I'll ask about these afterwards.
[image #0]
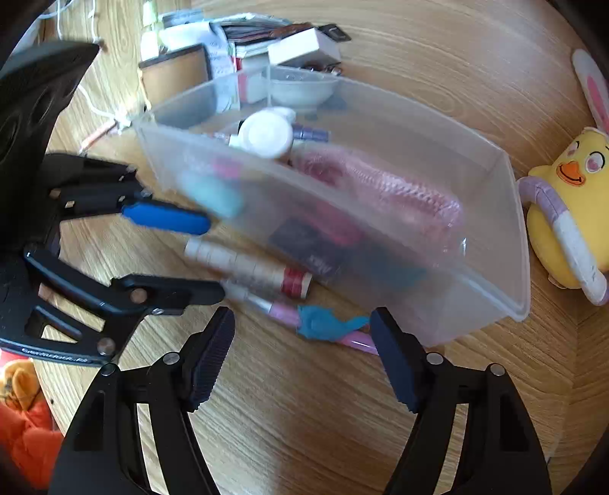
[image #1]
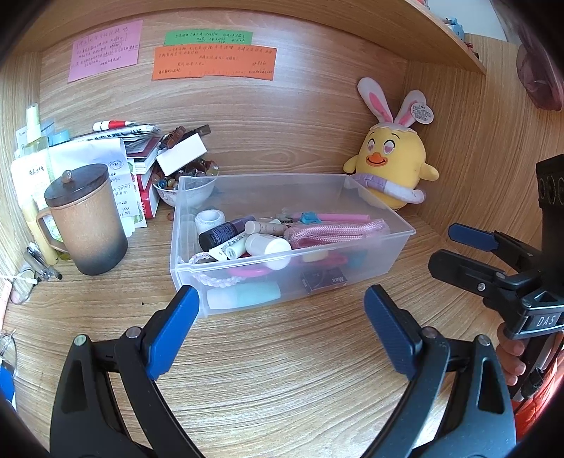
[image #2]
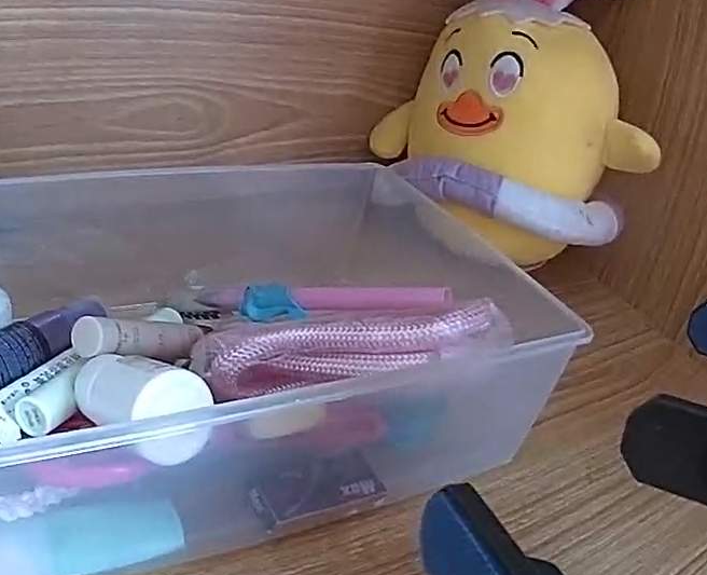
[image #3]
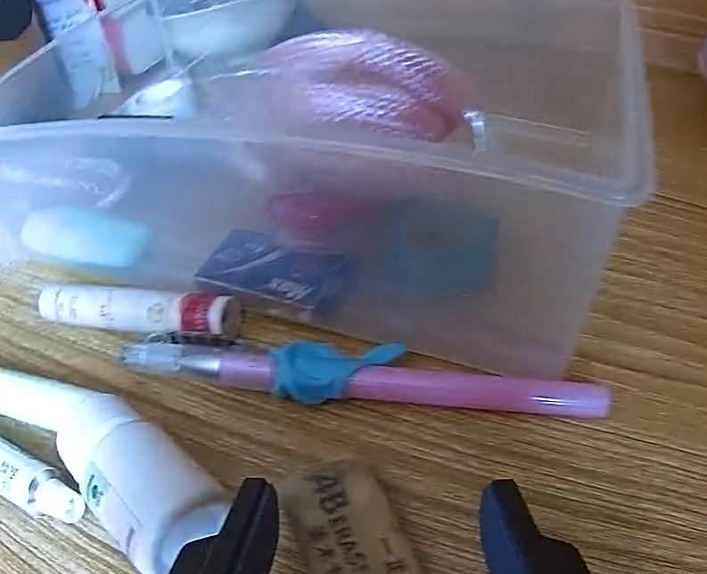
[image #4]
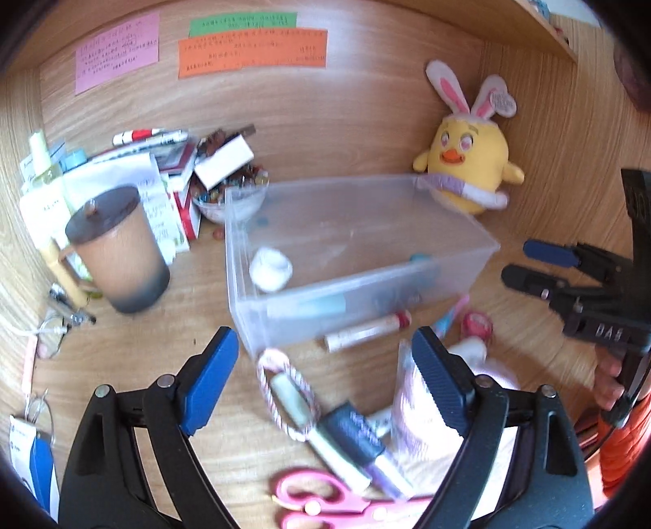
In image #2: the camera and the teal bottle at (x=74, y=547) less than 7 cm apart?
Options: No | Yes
No

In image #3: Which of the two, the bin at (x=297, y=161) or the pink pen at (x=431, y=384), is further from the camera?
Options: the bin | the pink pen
the pink pen

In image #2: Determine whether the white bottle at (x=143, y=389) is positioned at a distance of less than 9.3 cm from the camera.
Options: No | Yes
No

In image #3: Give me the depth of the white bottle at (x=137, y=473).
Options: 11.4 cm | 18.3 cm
11.4 cm

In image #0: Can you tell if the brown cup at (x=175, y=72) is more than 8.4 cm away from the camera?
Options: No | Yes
Yes

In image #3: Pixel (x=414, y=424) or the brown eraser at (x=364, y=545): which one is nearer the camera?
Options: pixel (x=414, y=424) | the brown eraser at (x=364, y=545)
the brown eraser at (x=364, y=545)

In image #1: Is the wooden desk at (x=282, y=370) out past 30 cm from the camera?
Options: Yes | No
No

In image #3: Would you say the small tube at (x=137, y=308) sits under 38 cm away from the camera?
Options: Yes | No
Yes

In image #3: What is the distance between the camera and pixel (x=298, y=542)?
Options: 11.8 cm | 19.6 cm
11.8 cm

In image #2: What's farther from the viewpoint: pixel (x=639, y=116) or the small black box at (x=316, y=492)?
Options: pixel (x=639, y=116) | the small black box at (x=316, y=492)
pixel (x=639, y=116)

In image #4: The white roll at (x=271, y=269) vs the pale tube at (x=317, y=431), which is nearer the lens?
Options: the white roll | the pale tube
the pale tube

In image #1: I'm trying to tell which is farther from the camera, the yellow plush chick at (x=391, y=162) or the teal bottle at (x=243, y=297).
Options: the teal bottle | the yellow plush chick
the yellow plush chick

